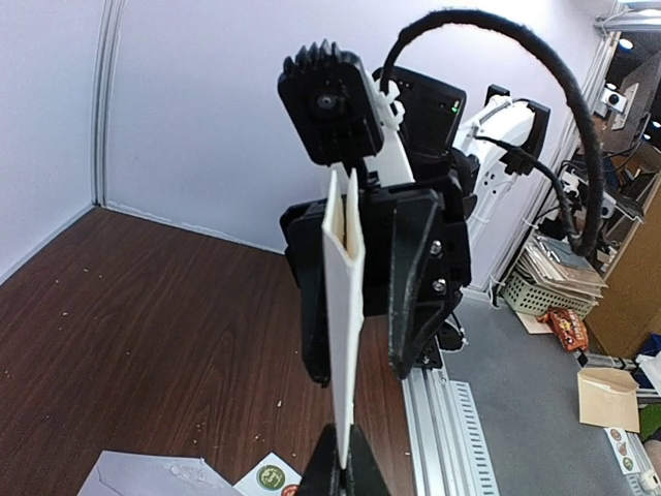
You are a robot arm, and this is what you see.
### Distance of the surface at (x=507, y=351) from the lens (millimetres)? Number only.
657

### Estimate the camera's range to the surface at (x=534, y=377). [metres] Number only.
0.606

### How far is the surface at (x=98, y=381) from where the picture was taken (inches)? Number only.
14.0

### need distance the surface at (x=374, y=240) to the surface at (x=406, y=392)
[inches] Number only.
16.0

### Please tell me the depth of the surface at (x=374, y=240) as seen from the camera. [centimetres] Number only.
17.3

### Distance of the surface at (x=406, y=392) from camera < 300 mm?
No

